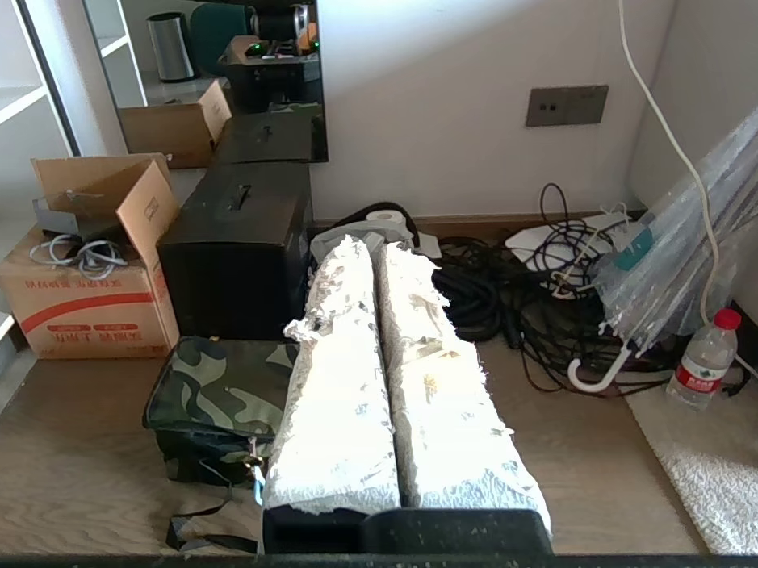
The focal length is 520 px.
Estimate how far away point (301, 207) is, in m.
1.171
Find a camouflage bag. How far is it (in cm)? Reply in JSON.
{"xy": [215, 404], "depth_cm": 79.4}
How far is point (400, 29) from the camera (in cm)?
113.3
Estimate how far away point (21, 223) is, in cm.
139.8
